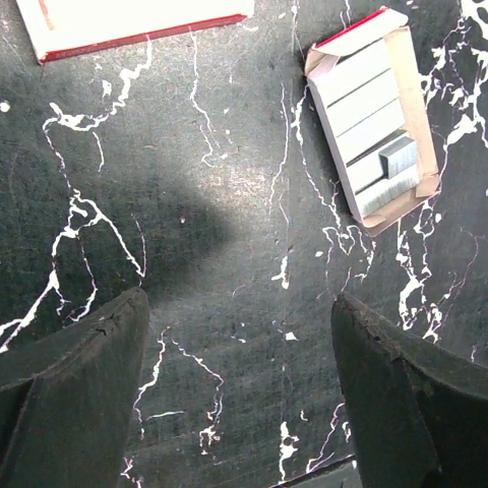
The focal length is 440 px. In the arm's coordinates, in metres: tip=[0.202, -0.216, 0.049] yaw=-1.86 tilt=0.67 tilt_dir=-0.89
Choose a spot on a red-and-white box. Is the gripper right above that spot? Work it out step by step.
Red-and-white box: pixel (74, 27)
Spot straight below the gripper: (202, 263)
Gap right in the image ≈ -0.042 m
Gap up in the image ≈ 0.085 m
Image right, in the arm's axes = (cos(yaw), sin(yaw)) = (cos(-1.86), sin(-1.86)) = (-0.285, -0.958)
Image up, in the arm's axes = (-sin(yaw), cos(yaw)) = (0.958, -0.285)
Move = gap right × image right + gap up × image up = -0.042 × (-0.285, -0.958) + 0.085 × (0.958, -0.285) = (0.093, 0.016) m
New position = tip + move = (0.202, -0.216) + (0.093, 0.016) = (0.295, -0.200) m
Length of the move = √(0.093² + 0.016²) = 0.094 m
Lined up (within 0.02 m)? 0.094 ≥ 0.02, so no
